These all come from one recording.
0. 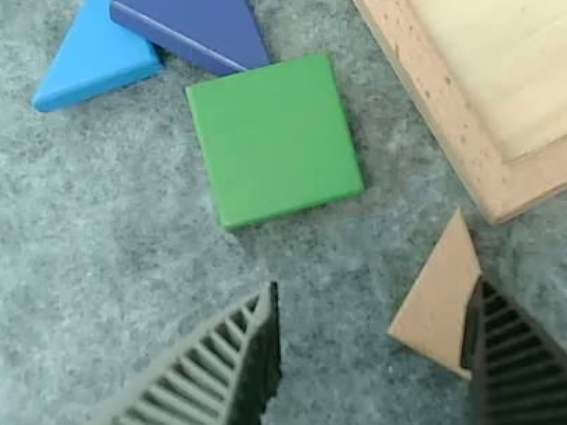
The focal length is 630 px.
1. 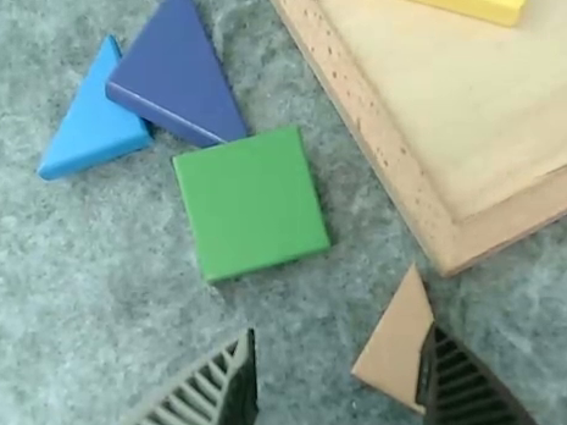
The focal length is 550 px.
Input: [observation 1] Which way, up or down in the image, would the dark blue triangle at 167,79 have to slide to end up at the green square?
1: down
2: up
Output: 1
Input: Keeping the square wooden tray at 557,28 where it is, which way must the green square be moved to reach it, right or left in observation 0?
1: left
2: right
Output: 2
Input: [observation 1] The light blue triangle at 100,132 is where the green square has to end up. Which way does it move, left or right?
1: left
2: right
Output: 1
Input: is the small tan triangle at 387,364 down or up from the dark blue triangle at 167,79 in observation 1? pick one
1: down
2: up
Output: 1
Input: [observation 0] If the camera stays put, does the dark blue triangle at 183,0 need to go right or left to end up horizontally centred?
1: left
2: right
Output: 2
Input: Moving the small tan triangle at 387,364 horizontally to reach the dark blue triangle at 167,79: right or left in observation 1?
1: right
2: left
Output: 2
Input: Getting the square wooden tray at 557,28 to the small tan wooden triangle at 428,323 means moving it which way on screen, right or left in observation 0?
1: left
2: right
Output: 1
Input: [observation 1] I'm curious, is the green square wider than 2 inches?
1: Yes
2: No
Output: 2
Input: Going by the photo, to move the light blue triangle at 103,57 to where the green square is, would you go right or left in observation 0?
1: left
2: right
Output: 2
